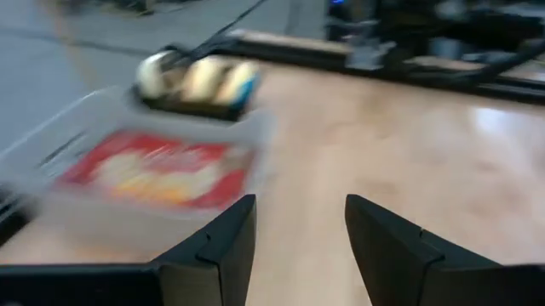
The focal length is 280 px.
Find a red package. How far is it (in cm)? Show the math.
Location: (156, 169)
Opposite edges: (80, 159), (243, 181)
Size in the image = sqrt((243 - 80)^2 + (181 - 159)^2) = 164 px
Actual size ≈ 16.0 cm
Distance from the camera = focal length * actual size / size in the image = 280 * 16.0 / 164 = 27.3 cm
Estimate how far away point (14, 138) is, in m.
1.681
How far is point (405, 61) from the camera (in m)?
0.529
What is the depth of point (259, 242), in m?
0.254
